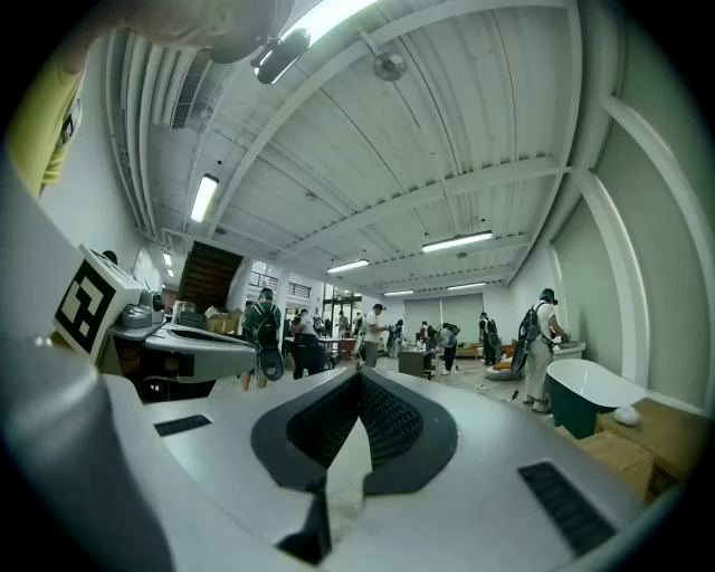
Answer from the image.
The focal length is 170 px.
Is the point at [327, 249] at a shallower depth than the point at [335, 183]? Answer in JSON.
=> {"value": false}
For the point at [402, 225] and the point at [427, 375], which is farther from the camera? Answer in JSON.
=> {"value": "point at [427, 375]"}
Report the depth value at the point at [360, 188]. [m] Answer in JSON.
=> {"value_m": 2.07}
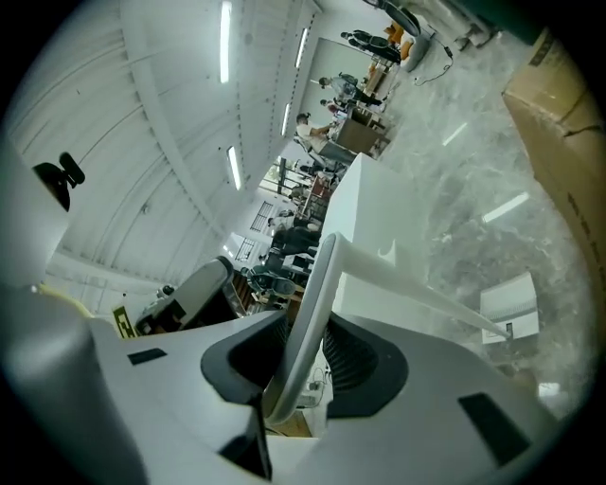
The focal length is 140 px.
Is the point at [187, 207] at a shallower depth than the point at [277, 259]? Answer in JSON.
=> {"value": true}
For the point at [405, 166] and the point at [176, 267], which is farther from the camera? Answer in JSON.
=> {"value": "point at [176, 267]"}
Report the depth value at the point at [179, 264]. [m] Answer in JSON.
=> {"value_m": 2.46}
